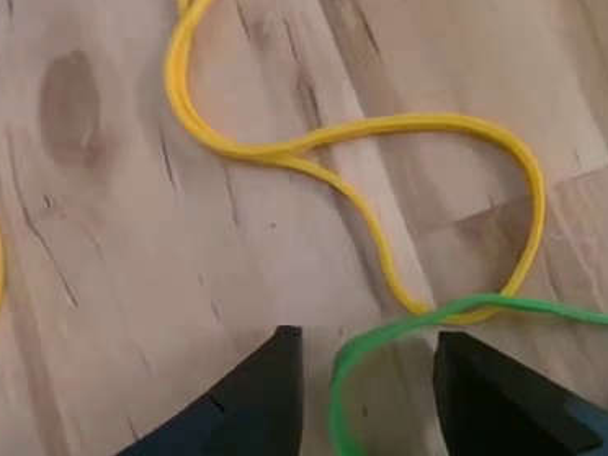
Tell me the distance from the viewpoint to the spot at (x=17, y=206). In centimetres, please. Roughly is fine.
12 centimetres.

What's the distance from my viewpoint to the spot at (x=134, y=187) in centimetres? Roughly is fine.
12 centimetres.

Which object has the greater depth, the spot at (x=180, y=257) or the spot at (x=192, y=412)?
The spot at (x=180, y=257).

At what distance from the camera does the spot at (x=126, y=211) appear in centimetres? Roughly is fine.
12 centimetres.

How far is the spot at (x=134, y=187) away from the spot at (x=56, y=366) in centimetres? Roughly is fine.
4 centimetres.

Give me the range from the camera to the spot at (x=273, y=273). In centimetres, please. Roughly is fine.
11 centimetres.

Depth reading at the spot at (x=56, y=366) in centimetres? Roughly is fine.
12 centimetres.

